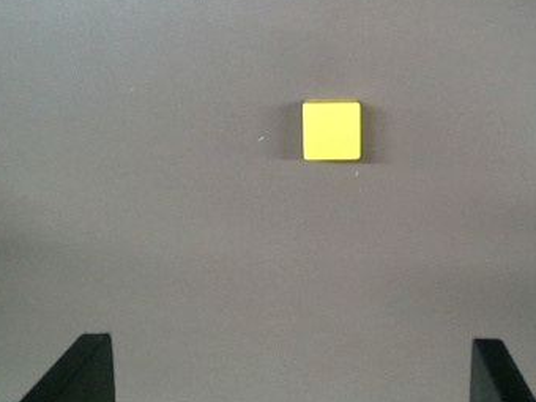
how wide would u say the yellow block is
4.9 cm, roughly.
